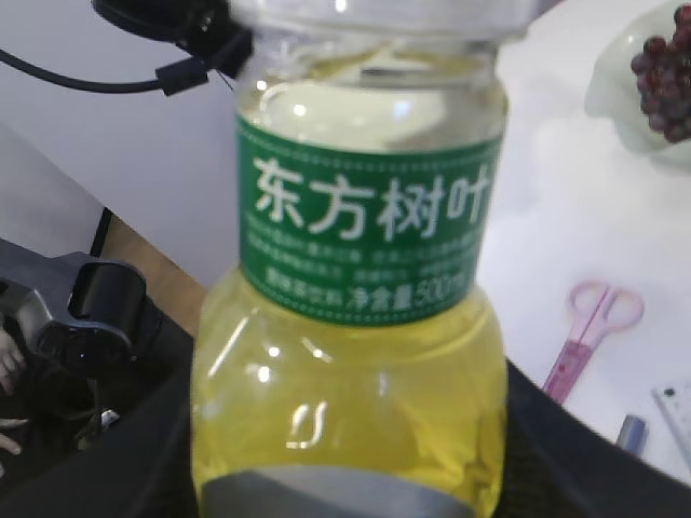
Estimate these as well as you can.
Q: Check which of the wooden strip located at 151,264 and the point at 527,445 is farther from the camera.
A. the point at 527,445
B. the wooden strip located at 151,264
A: B
